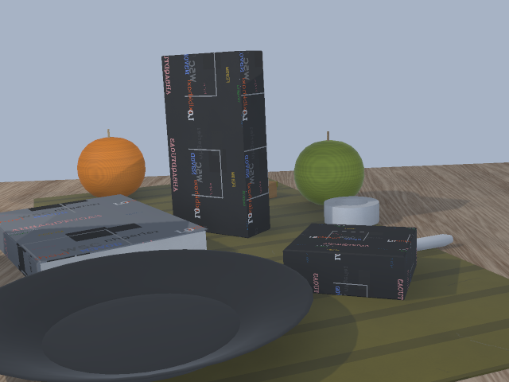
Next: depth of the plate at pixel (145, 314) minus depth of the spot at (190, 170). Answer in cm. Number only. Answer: -20.3
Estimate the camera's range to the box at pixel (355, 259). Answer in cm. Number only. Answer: 41.4
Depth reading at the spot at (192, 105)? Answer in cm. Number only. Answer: 58.2
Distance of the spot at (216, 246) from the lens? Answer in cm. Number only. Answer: 55.4
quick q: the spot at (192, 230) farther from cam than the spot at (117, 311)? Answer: yep
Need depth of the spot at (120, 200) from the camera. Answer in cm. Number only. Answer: 65.9
